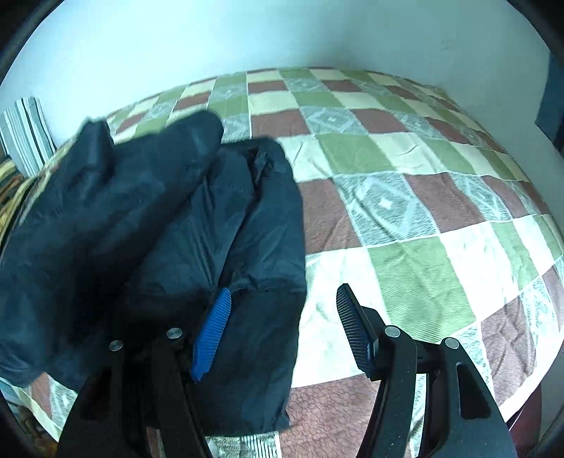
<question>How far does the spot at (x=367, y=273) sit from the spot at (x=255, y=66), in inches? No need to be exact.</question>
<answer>It comes to 30 in.</answer>
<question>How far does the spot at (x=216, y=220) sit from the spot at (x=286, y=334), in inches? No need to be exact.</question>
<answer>It comes to 4 in.</answer>
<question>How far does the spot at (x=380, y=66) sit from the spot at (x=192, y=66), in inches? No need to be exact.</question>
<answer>It comes to 27 in.</answer>
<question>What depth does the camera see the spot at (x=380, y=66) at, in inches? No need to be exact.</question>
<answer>Maybe 23 in.</answer>
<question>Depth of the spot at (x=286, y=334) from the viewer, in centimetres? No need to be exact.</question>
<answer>Around 12 cm.</answer>
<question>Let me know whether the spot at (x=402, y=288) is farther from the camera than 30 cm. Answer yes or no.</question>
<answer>no</answer>
